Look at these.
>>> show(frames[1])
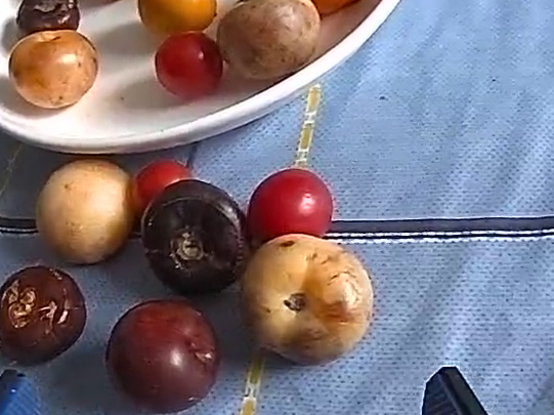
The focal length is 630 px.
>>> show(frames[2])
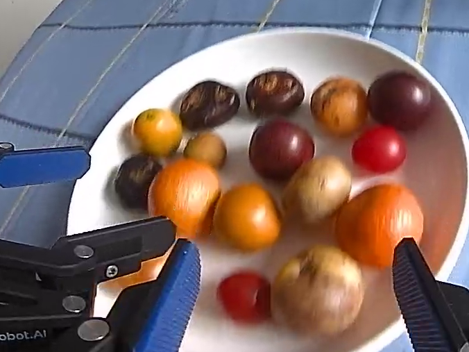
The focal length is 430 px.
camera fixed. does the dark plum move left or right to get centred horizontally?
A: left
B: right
A
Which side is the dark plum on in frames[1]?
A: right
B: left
B
